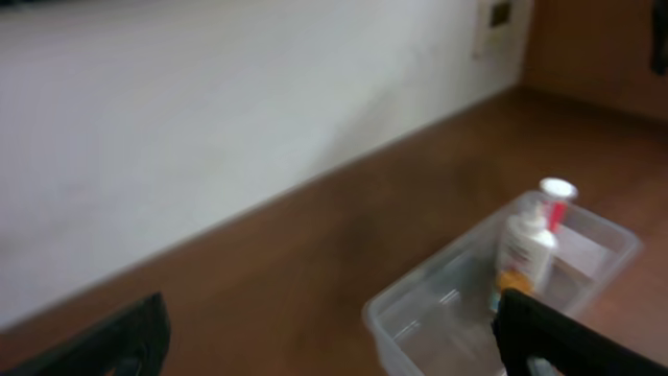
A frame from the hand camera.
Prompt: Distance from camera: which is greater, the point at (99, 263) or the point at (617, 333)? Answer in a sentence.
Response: My answer is the point at (99, 263).

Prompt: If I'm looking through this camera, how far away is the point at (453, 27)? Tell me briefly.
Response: Depth: 765 millimetres.

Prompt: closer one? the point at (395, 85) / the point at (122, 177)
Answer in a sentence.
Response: The nearer one is the point at (122, 177).

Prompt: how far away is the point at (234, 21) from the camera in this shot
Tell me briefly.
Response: 511 millimetres or so.

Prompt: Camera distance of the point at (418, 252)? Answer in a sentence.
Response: The point at (418, 252) sits about 542 millimetres away.

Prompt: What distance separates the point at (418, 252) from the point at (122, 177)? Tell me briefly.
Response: Approximately 479 millimetres.

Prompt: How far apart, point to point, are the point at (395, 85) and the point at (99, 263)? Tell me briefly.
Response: Around 661 millimetres, point to point.

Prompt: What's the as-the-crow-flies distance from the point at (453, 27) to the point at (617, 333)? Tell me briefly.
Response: Straight line: 655 millimetres.

